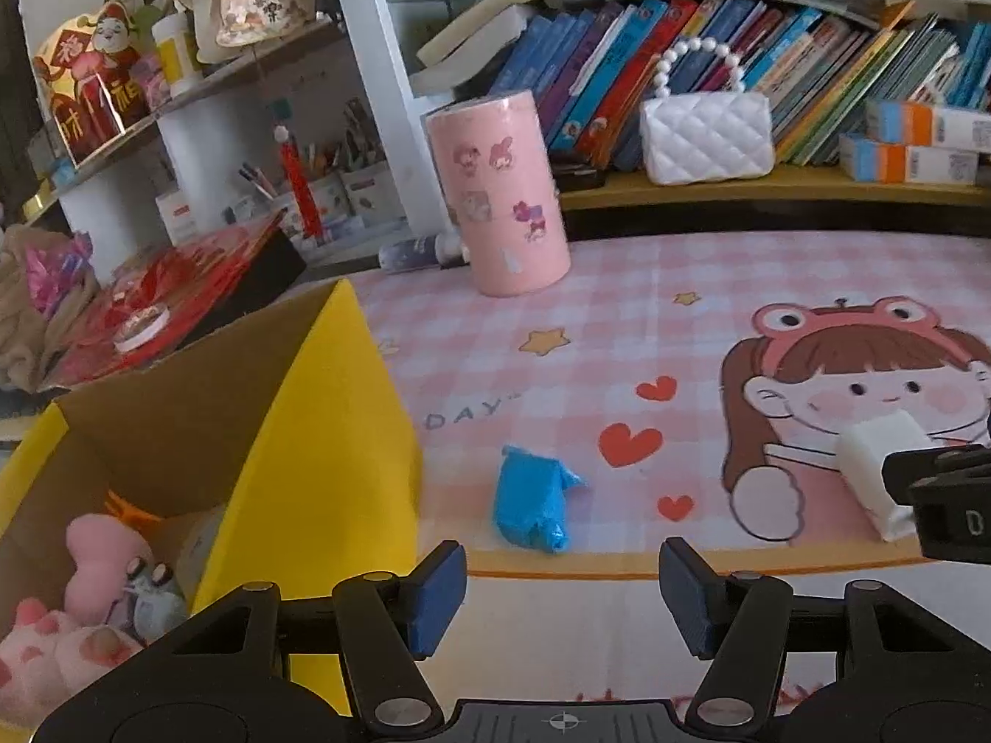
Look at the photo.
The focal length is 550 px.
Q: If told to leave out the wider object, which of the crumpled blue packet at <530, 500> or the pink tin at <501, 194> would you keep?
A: The crumpled blue packet.
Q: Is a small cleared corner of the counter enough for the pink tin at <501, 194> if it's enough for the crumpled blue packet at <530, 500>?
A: No.
